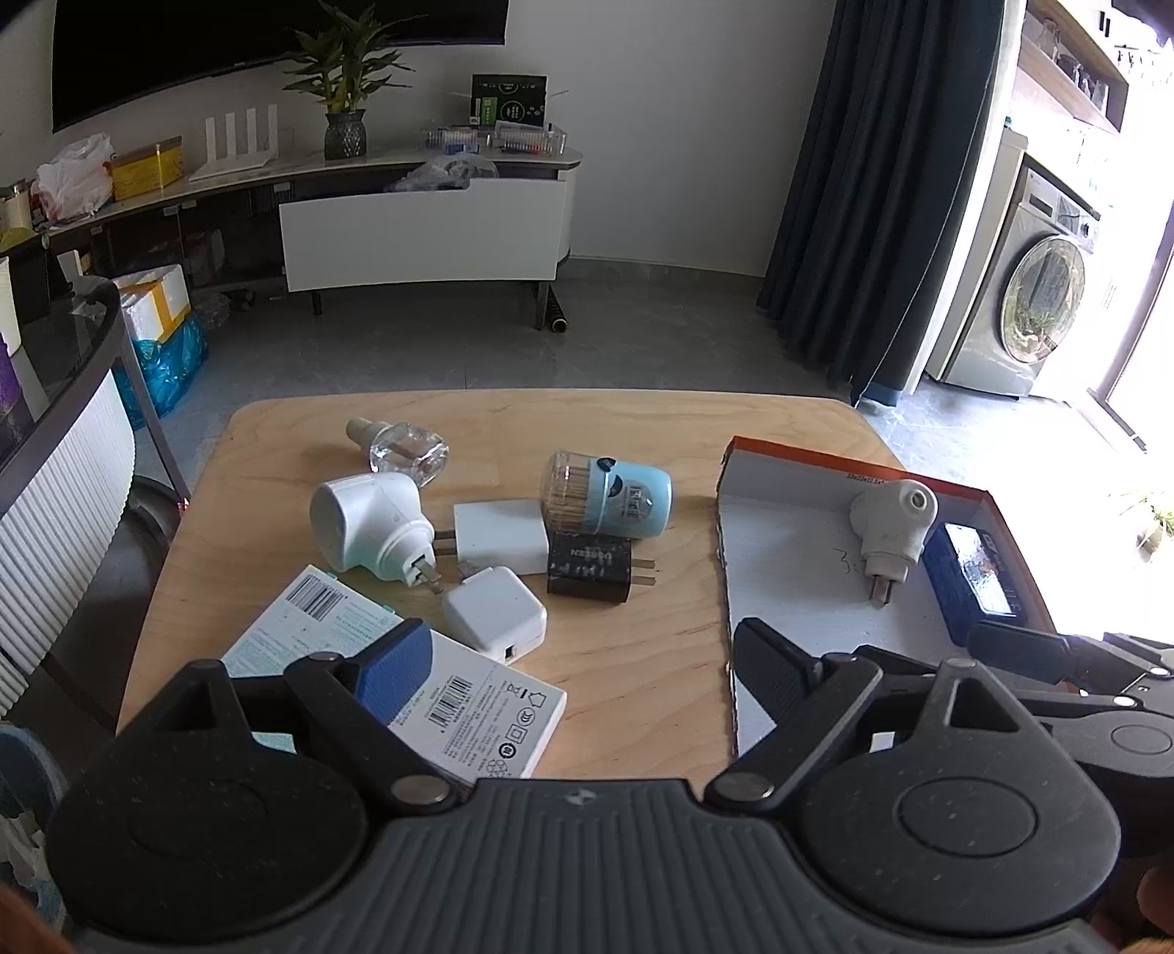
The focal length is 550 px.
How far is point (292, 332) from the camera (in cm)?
121.5
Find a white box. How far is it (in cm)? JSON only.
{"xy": [478, 720], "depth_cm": 21.4}
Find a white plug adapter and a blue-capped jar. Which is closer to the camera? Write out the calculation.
White plug adapter: at (495, 614), depth ≈ 25.2 cm
Blue-capped jar: at (588, 494), depth ≈ 30.2 cm
Comparison: 25.2 < 30.2
Closer to the camera: white plug adapter
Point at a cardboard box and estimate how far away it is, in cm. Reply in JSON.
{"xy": [156, 306], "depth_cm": 85.0}
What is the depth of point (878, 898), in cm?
3.9
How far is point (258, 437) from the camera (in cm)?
36.6
